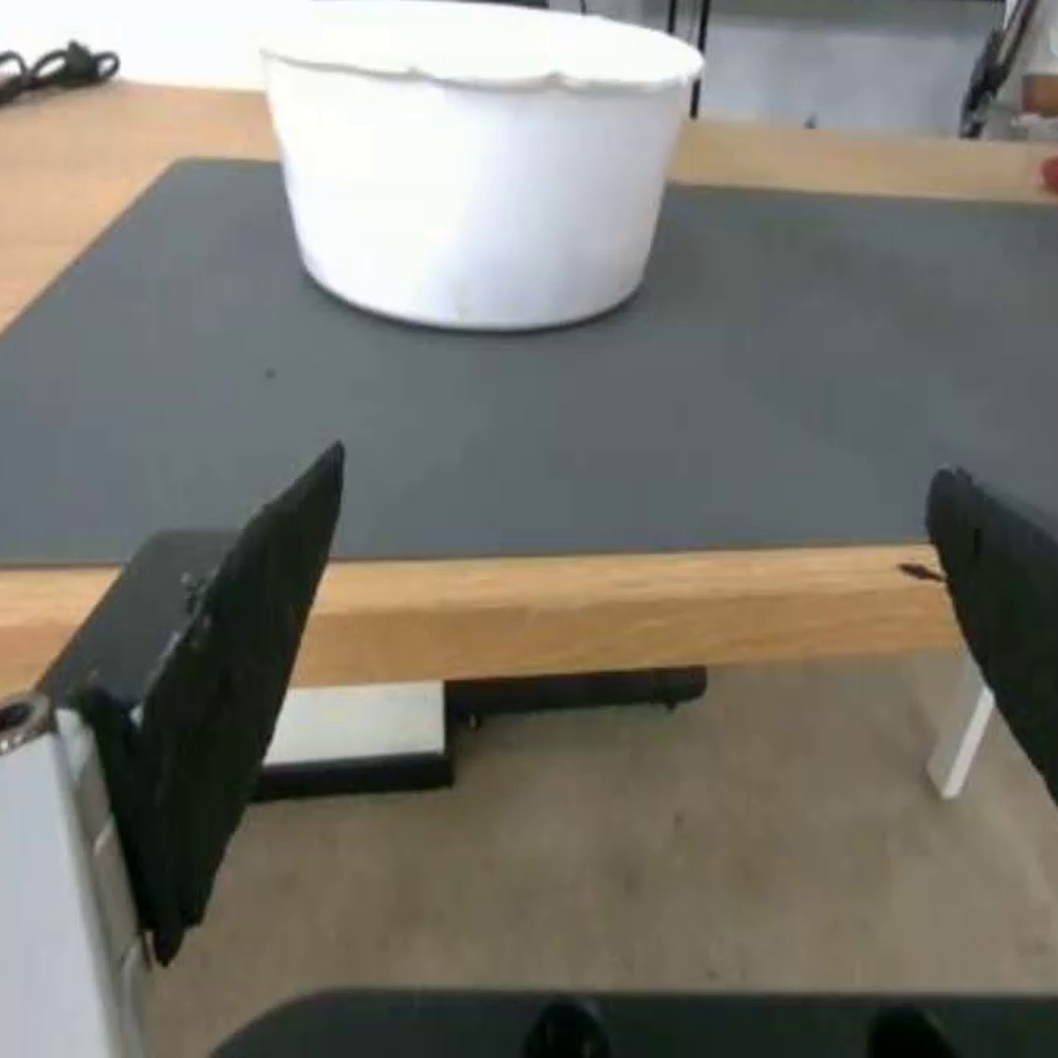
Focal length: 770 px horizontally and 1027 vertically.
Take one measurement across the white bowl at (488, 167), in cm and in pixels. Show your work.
Actual span ≈ 17.9 cm
Edge pixels: (281, 144), (663, 187)
Apparent span = √((663 − 281)² + (187 − 144)²) = 384 px
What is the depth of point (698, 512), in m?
0.267
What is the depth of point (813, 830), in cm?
112.5
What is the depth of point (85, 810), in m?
0.071
